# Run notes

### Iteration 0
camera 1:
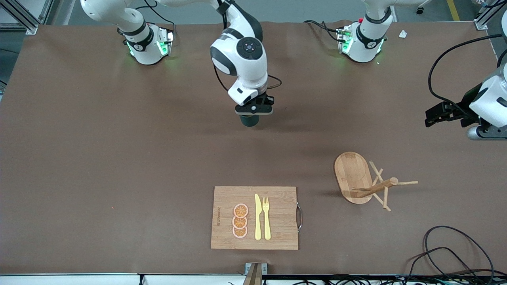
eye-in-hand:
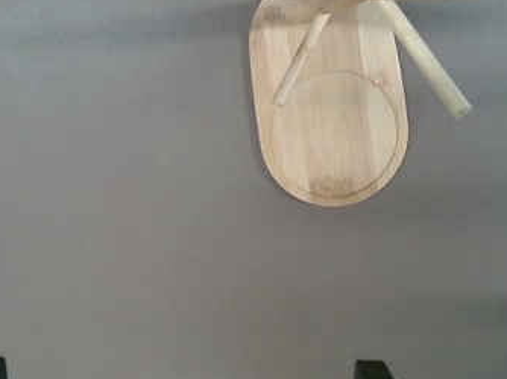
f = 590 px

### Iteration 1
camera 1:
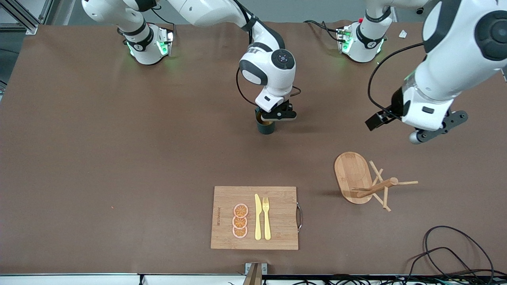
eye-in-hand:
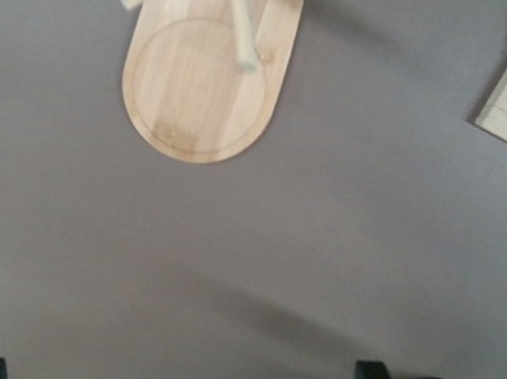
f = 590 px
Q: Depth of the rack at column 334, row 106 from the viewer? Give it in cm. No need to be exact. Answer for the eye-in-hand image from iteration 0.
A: 55
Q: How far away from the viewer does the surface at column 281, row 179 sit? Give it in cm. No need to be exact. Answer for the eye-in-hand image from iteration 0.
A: 56
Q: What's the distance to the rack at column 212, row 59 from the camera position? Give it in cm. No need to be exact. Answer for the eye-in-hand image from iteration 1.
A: 52
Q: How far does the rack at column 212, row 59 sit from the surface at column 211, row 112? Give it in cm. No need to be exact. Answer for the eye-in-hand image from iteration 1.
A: 5
